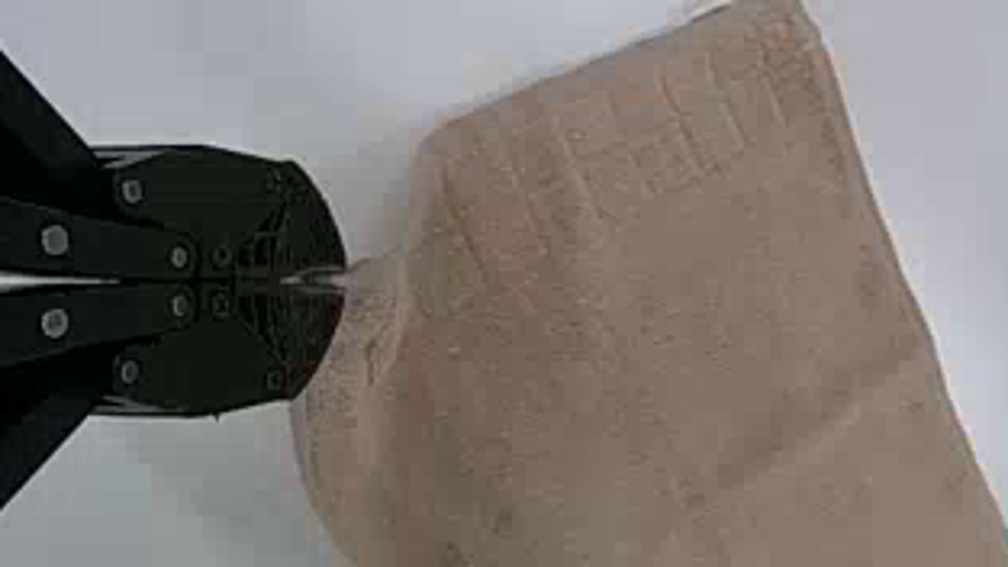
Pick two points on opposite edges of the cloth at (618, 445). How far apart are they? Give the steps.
Physical span ≈ 33.3 cm
Edge pixels: (349, 552), (921, 326)
Span in pixels = √((921 - 349)² + (552 - 326)²) = 615 px
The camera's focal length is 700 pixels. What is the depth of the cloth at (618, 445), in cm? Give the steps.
Distance from the camera = focal length · physical span / span in pixels = 700 · 33.3 / 615 = 37.9 cm
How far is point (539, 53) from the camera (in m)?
0.317
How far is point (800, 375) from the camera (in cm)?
38.2
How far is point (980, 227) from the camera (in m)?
0.428
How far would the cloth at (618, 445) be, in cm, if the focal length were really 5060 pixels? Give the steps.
Distance from the camera = focal length · physical span / span in pixels = 5060 · 33.3 / 615 = 274.0 cm
